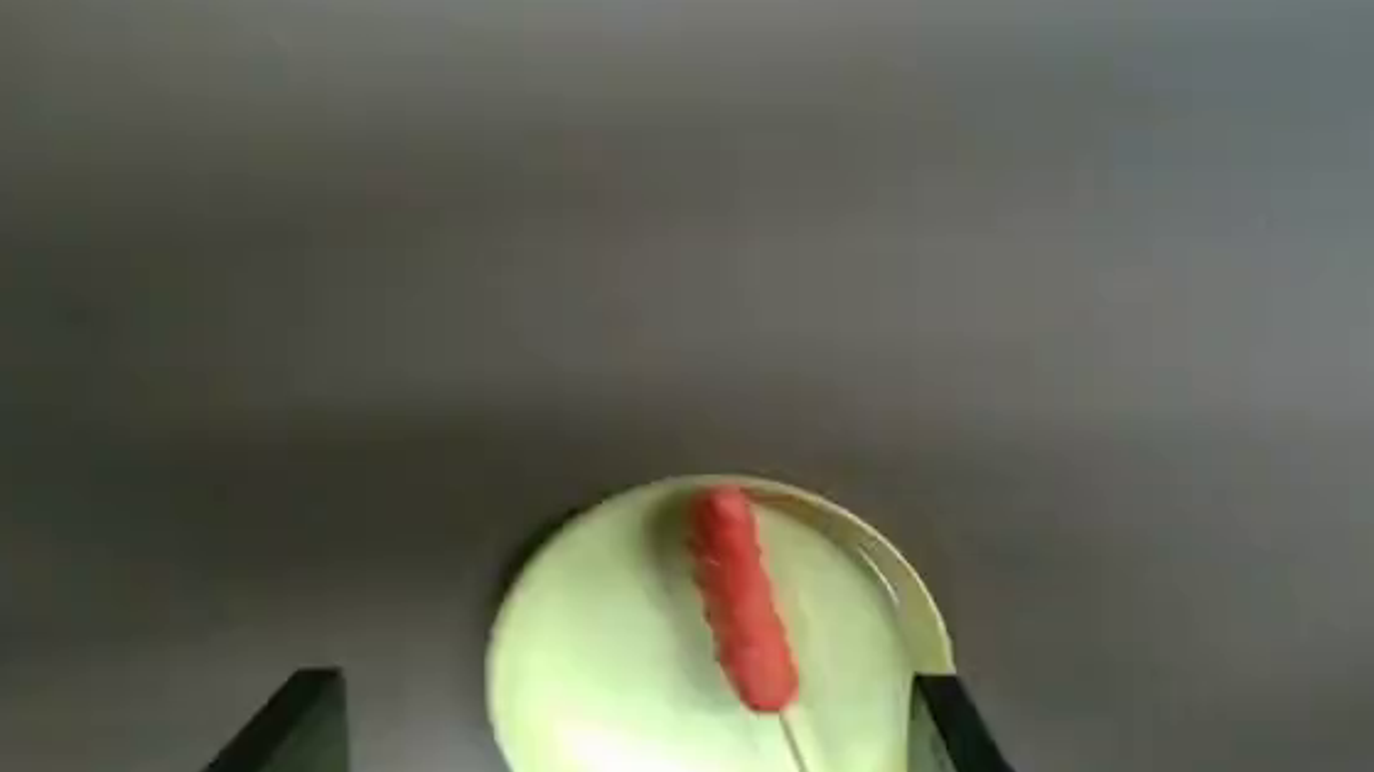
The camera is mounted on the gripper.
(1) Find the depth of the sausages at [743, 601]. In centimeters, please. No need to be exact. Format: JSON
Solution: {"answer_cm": 36}
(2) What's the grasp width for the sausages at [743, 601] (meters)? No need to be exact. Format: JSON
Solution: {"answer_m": 0.03}
